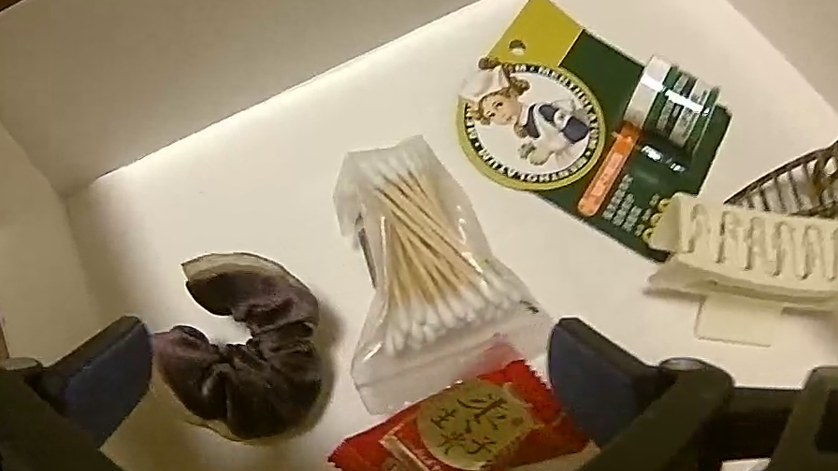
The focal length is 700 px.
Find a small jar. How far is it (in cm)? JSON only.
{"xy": [672, 106], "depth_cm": 25.8}
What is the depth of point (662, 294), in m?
0.24
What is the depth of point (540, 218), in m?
0.27
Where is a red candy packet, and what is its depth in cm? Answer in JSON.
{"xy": [439, 455], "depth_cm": 19.4}
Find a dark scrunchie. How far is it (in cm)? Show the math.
Position in the image: (257, 388)
Endpoints: (233, 253), (241, 439)
Size in pixels = √((241 − 233)² + (439 − 253)²) = 186 px
Real size ≈ 6.0 cm
Depth = focal length × real size / size in pixels = 700 × 6.0 / 186 = 22.6 cm
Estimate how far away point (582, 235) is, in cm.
25.9
